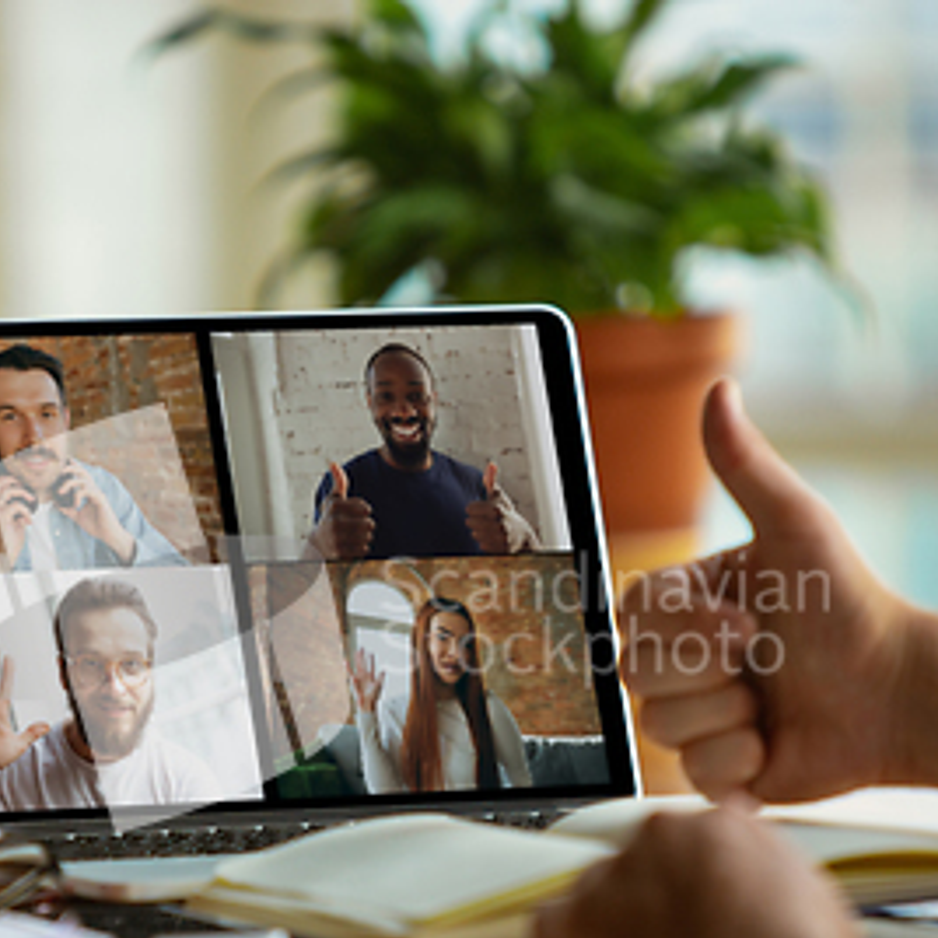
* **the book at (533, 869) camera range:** 30.0 inches
